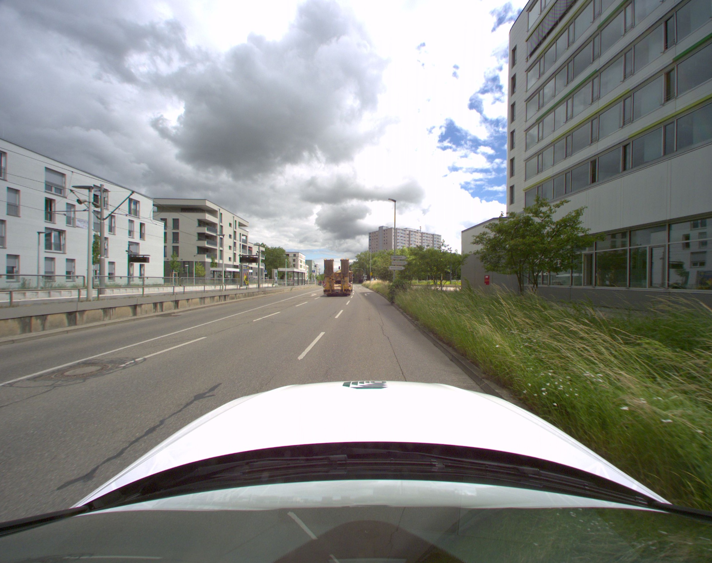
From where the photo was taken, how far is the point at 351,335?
7.65 m

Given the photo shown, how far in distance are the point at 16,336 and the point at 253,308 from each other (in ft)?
28.6

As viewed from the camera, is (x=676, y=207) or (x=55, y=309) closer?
(x=55, y=309)

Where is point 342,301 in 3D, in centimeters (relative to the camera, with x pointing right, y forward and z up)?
(-133, 1972, -155)

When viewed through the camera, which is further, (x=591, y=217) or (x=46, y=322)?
(x=591, y=217)

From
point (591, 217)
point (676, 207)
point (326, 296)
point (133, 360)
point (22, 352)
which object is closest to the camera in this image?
point (133, 360)

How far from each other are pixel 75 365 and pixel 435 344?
717 cm

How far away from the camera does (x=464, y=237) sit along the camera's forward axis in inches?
1003

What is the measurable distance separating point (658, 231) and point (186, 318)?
21.0 m

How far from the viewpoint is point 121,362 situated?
5.24 meters

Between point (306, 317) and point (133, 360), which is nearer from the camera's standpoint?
point (133, 360)

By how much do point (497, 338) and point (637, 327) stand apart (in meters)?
3.00

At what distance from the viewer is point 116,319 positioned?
1027cm

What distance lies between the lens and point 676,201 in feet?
31.8

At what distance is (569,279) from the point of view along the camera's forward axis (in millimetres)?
14828

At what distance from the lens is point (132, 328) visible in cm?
907

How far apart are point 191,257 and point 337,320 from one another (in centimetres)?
5730

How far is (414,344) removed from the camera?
21.2 ft

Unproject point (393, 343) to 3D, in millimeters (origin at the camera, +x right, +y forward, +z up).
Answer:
(793, 6486, -1531)

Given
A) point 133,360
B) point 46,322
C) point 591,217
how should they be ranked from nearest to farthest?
point 133,360, point 46,322, point 591,217

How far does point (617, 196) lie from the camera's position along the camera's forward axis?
1182 centimetres

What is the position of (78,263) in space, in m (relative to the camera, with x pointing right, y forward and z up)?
(-32.11, 30.31, 1.85)

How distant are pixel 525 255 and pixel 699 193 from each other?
6.49m
